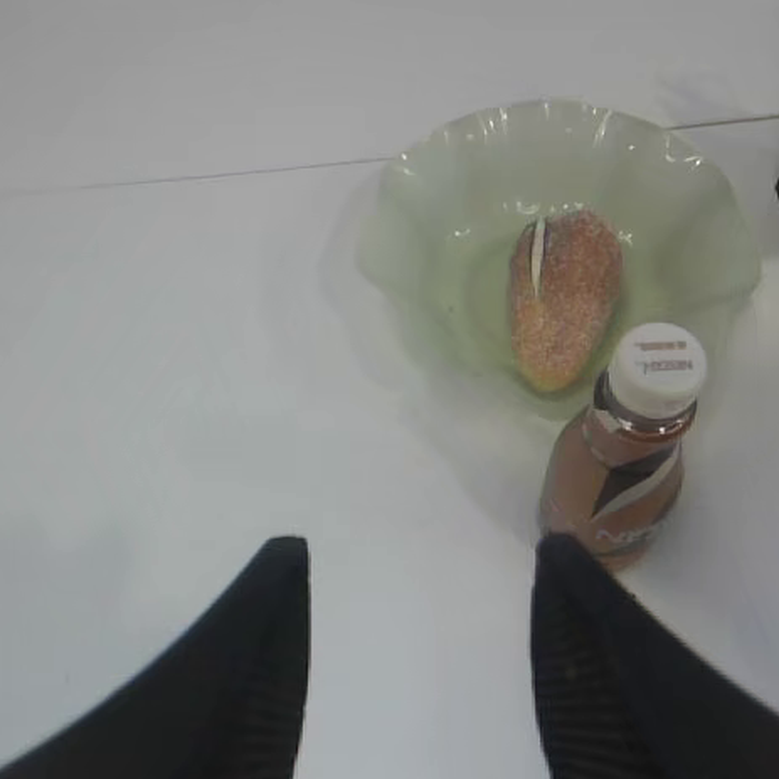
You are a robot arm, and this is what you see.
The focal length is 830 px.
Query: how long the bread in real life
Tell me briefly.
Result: In real life, the bread is about 9.8 cm long.
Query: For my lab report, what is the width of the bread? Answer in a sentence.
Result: To fit around the bread, the fingers should spread 5.5 cm.
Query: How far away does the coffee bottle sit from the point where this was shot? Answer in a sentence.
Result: The coffee bottle appears at a camera distance of 32.7 cm.
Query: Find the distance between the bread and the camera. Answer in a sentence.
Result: The camera's distance to the bread comes out to 43.7 cm.
